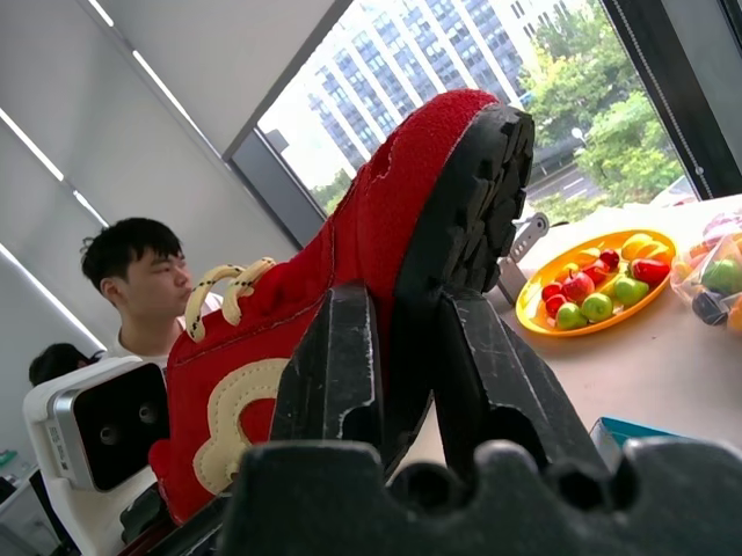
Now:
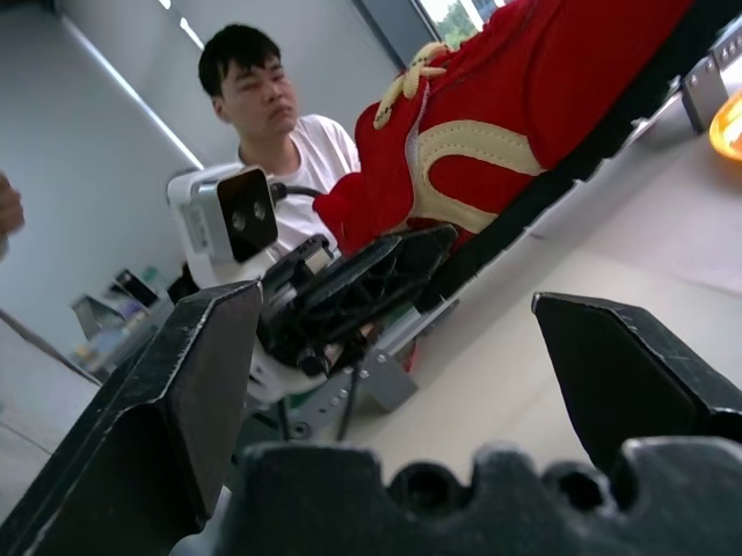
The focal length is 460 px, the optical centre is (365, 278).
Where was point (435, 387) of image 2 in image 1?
hidden
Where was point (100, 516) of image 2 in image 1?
on the gripper
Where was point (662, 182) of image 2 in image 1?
hidden
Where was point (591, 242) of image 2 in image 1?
hidden
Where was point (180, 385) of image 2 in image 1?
on the gripper
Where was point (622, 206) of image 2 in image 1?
hidden
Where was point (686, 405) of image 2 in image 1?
on the gripper
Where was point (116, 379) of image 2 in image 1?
on the gripper
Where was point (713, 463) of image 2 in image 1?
on the gripper
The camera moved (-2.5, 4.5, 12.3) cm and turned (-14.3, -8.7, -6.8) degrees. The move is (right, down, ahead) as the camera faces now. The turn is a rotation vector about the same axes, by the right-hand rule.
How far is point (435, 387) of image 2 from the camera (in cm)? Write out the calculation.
Match in image 1: hidden, so can't triangulate
Depth by eye ≈ 44.7 cm
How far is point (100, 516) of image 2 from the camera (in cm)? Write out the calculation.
Match in image 1: it moves with the camera, so can't triangulate
Depth by eye ≈ 5.3 cm
